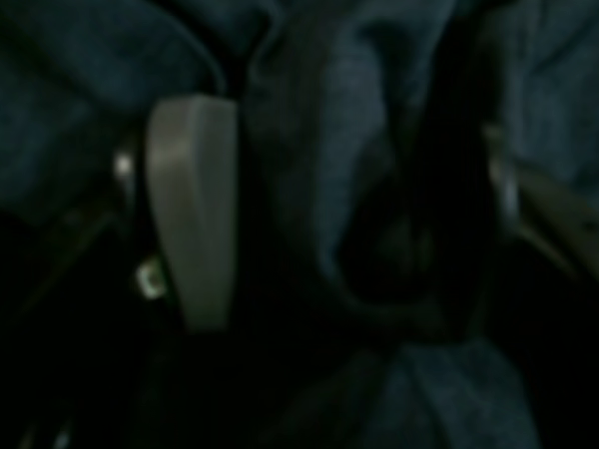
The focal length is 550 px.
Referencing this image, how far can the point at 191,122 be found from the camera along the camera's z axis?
8.3 cm

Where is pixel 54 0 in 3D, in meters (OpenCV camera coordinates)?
(-0.044, -0.040, 0.097)

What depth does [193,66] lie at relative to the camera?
0.105m

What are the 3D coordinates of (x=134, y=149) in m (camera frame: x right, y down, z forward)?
(-0.025, -0.011, 0.083)

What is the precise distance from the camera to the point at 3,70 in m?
0.100

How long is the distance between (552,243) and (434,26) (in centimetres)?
4.9

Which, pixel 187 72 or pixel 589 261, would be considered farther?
pixel 187 72

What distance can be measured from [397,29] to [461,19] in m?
0.015

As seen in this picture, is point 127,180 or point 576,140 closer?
point 127,180

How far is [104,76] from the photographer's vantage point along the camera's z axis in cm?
10.2

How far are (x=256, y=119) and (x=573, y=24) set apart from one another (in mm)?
66

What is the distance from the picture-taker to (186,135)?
0.081 metres

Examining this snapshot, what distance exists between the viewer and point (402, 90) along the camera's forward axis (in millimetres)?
102

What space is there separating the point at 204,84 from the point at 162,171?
31 millimetres

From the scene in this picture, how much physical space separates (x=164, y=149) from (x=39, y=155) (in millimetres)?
34

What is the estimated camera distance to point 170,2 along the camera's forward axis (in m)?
0.103

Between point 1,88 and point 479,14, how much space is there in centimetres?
9.1

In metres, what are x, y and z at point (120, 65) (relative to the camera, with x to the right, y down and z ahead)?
(-0.033, -0.030, 0.102)

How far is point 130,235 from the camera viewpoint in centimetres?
8.4

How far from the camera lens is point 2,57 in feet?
0.329
